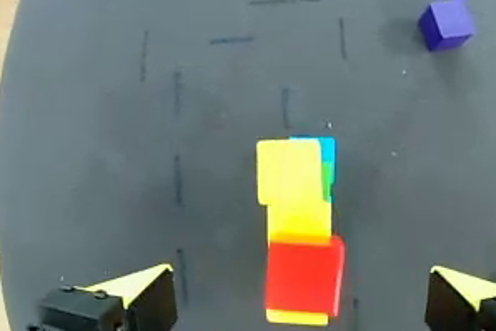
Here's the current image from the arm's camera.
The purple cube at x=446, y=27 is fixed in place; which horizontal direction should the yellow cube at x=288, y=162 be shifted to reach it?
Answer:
right
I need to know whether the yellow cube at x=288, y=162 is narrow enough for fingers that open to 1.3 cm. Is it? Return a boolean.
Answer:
false
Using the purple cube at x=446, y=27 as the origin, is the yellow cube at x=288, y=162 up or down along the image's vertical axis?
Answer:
down
